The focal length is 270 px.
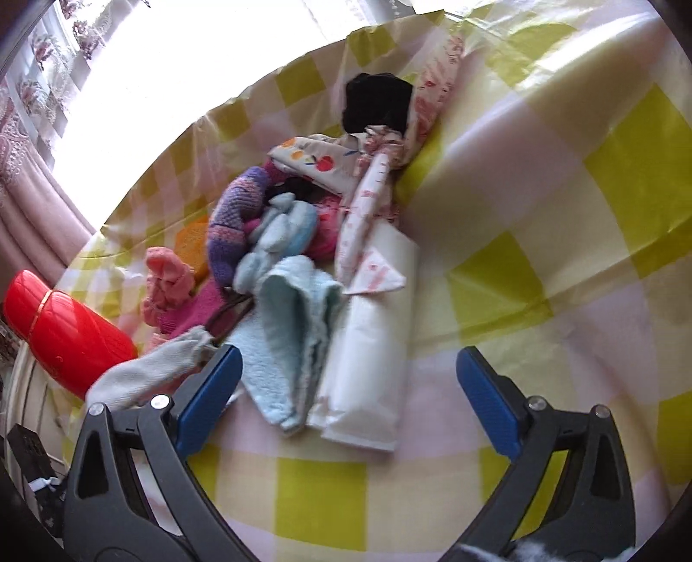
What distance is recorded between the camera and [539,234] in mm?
105

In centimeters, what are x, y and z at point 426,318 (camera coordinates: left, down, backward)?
(-4.6, 2.9, -15.2)

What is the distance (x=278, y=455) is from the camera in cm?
12.9

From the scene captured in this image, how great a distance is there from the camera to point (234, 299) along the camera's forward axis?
22.2 cm

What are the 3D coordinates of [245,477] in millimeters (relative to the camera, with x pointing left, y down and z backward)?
(68, 136, -124)

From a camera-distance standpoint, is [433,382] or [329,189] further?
[329,189]

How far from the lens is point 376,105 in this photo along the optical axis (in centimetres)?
17.2

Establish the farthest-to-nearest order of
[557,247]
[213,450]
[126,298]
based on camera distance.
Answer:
[126,298] > [213,450] > [557,247]

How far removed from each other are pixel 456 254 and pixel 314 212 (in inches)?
4.59

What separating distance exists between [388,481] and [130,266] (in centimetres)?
52.4

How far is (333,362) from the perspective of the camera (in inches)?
4.61

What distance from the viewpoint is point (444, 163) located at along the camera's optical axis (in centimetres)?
13.7

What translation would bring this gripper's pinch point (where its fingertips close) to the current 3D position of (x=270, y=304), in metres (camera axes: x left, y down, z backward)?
(0.043, -0.017, -0.009)

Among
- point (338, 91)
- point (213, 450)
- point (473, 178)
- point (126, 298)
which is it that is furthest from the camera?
point (126, 298)

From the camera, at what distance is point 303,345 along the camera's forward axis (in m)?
0.141

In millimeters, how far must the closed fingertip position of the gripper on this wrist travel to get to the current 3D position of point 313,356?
24

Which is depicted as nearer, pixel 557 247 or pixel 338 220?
pixel 557 247

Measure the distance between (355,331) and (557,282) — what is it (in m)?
0.103

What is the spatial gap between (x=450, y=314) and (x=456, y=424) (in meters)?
0.064

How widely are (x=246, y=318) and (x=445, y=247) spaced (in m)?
0.153

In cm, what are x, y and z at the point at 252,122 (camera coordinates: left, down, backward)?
(12.9, -19.6, -30.0)

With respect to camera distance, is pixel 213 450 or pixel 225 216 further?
pixel 225 216

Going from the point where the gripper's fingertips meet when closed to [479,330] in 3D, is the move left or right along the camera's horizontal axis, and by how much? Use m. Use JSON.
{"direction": "right", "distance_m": 0.070}

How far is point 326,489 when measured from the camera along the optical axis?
106 mm

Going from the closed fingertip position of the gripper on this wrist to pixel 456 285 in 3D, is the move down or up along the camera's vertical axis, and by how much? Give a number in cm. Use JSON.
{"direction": "up", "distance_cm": 2.6}

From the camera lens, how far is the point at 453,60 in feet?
0.453

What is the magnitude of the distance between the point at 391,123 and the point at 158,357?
24.4 cm
